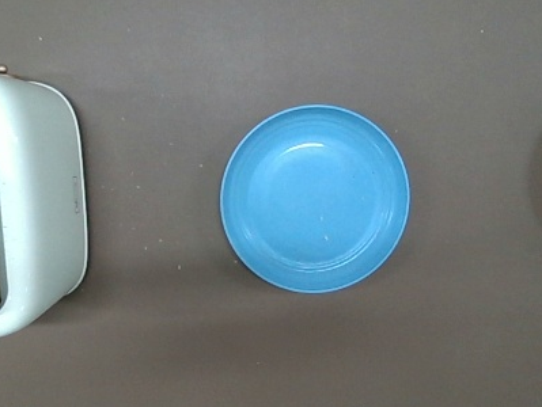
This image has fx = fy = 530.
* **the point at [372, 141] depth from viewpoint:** 56.1 centimetres
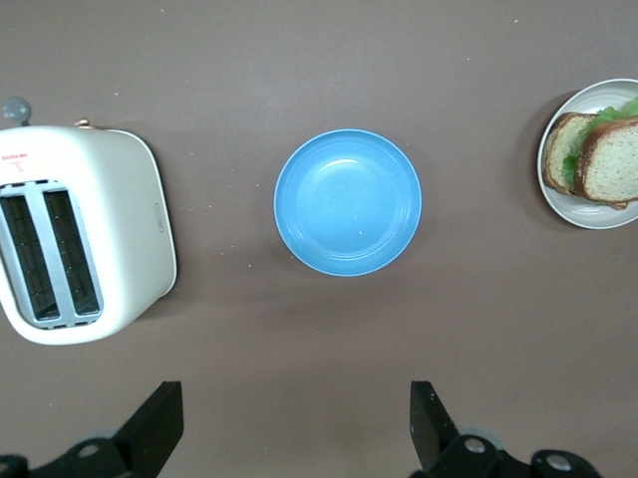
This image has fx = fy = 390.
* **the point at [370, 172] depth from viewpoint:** 52.4 centimetres
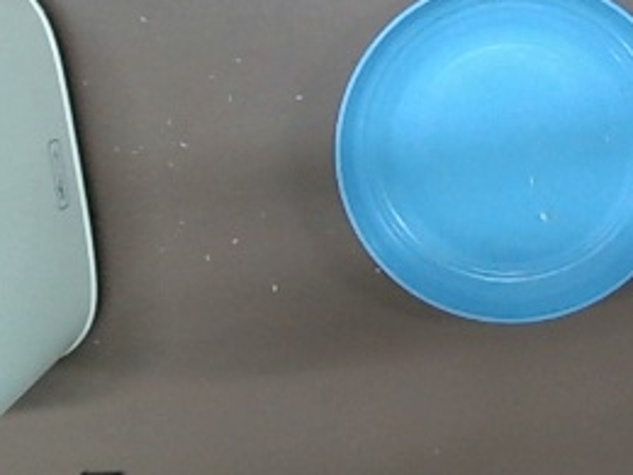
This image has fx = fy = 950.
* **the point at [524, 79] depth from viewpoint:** 51.5 centimetres
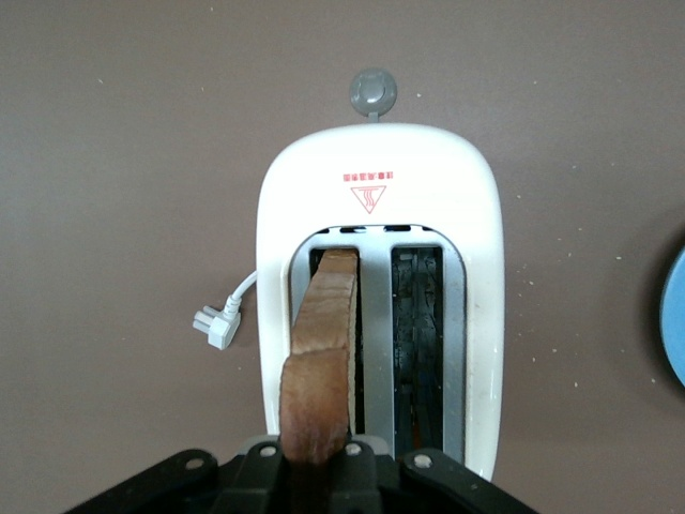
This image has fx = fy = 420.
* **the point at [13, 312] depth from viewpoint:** 41.5 centimetres
